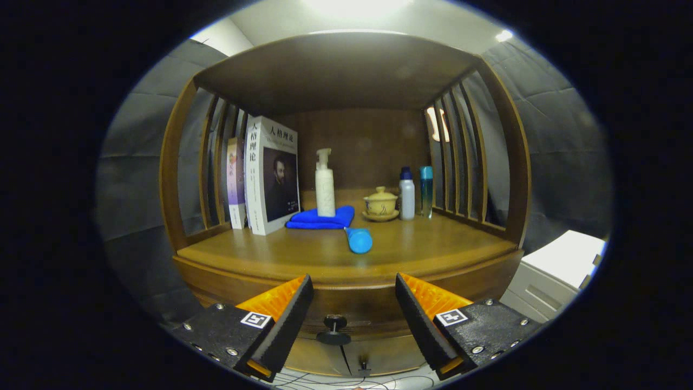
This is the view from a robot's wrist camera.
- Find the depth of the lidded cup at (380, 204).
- 15.2 inches.
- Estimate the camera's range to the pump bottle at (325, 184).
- 15.9 inches.
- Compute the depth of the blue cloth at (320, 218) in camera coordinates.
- 14.4 inches.
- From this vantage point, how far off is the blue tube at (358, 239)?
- 8.7 inches.
